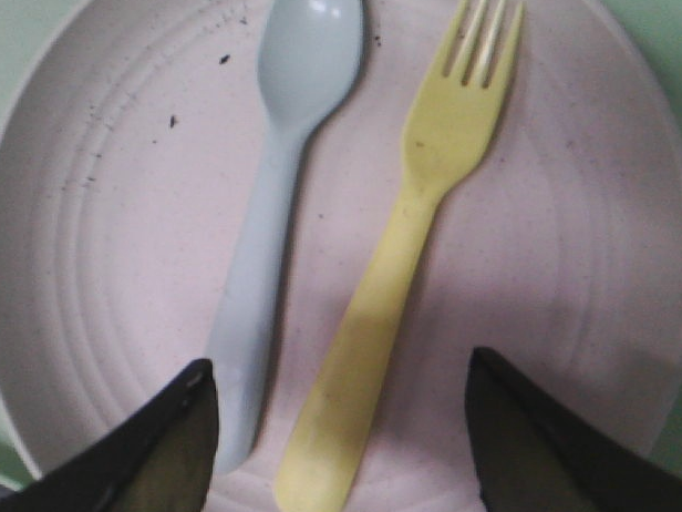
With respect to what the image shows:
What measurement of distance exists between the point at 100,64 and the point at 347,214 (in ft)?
0.292

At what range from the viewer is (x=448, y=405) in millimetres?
158

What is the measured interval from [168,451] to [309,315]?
0.083m

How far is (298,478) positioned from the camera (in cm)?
15.9

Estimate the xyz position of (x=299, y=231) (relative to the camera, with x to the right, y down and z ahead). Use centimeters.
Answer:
(-1.3, -0.8, 16.5)

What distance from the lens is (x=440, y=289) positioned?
160 millimetres

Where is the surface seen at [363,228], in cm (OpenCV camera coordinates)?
(0.7, -0.8, 16.4)

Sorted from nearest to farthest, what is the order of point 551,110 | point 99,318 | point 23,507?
point 23,507 < point 551,110 < point 99,318

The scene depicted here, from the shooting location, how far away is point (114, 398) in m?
0.170

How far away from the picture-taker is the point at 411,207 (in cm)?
15.8

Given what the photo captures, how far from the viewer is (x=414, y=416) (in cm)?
15.9

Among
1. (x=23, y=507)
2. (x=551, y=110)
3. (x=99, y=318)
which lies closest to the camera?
(x=23, y=507)

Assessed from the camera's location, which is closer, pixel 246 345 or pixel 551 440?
pixel 551 440

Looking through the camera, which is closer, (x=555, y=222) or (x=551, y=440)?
(x=551, y=440)

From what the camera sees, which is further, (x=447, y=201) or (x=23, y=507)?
(x=447, y=201)

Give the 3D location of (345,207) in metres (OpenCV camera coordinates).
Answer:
(0.002, -0.015, 0.165)

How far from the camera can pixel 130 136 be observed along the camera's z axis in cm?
17.7

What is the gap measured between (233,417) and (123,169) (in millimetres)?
87

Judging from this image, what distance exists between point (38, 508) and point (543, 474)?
0.066m

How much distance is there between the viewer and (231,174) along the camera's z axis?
17.2 centimetres

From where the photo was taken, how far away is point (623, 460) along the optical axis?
0.241ft

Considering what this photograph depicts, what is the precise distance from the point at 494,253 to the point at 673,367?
0.169 feet

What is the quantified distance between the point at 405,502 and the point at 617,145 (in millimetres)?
112
